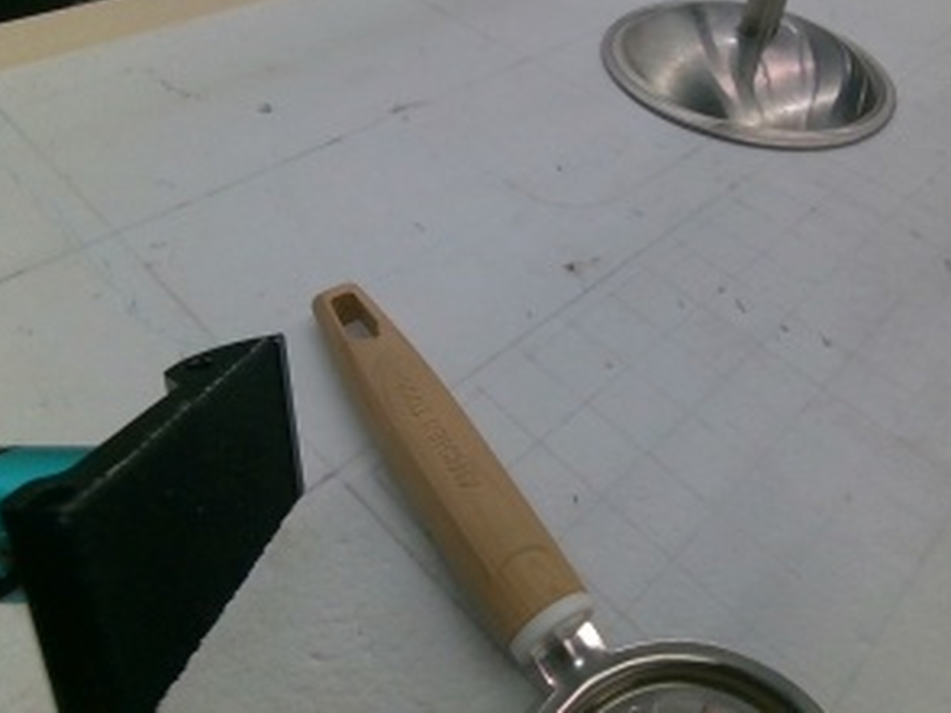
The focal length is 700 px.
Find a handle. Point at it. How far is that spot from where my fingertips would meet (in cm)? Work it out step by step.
Where the fingertips would meet: pixel (620, 372), depth: about 11.4 cm
Handle: pixel (498, 543), depth: about 15.5 cm
Forward = object depth - fingertip depth = 15.5 - 11.4 = 4.1 cm
Right of the fingertips: about -2.4 cm
Down from the fingertips: about 4.1 cm
Straight-line distance = sqrt(forward^2 + right^2 + down^2) = sqrt(4.1^2 + (-2.4)^2 + 4.1^2) = 6.3 cm
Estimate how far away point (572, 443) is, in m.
0.196
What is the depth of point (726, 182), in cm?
28.9
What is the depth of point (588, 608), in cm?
14.9
